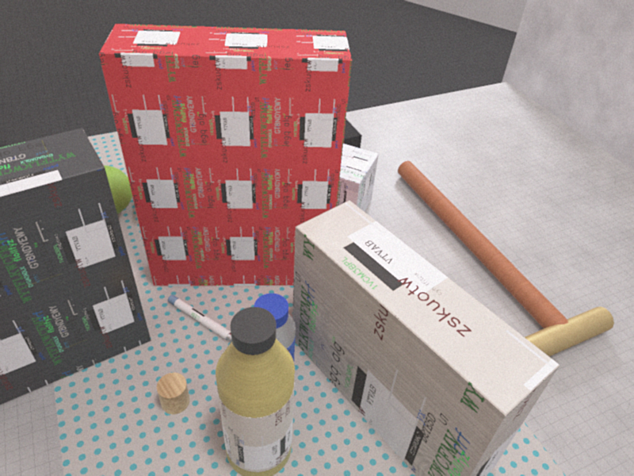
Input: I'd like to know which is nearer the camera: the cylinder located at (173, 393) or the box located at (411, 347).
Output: box
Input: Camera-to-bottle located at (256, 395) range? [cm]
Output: 36.4
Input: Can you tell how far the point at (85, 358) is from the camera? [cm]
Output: 50.7
